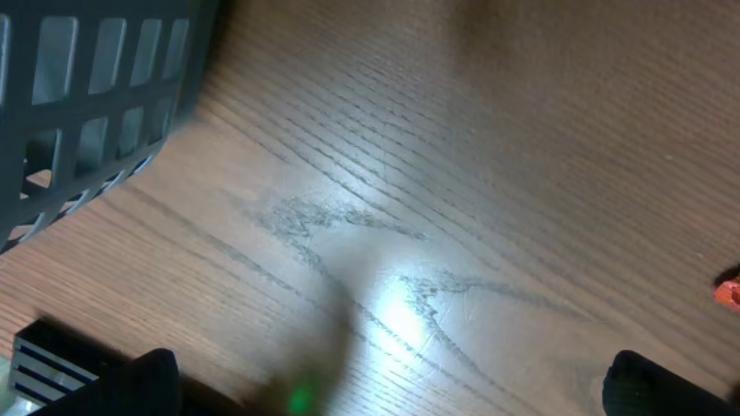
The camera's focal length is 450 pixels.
Q1. Pick the farther one: point column 141, row 312 or point column 697, row 153. Reply in plain English.
A1. Point column 141, row 312, it's more distant.

Q2. What's the z-distance of point column 376, row 21 from the camera? Reply in plain English.
A2. Looks like 22.6cm.

Q3. How far is point column 717, row 119 from point column 376, row 21? Reply in plain English.
A3. Close to 17.2cm.

Q4. For point column 272, row 320 and point column 634, row 219, which is farther from the camera? Reply in plain English.
A4. The farther one is point column 272, row 320.

Q5. For the log: distance between point column 634, row 219 and point column 697, row 153? Reply in plain English.
A5. Just about 4.3cm.

Q6. Report the depth value at point column 640, row 159. Reply in plain English.
A6. Roughly 22.1cm from the viewpoint.

